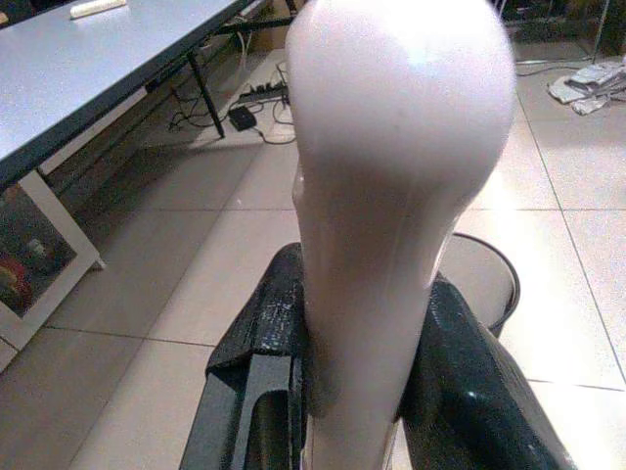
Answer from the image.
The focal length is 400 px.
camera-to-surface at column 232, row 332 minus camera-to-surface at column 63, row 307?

-1.099 m

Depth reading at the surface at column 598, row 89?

1.419 m

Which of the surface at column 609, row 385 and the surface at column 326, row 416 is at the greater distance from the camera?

the surface at column 609, row 385

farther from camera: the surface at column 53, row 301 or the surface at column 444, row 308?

the surface at column 53, row 301

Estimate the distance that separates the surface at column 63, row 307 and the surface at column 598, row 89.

1.921 m

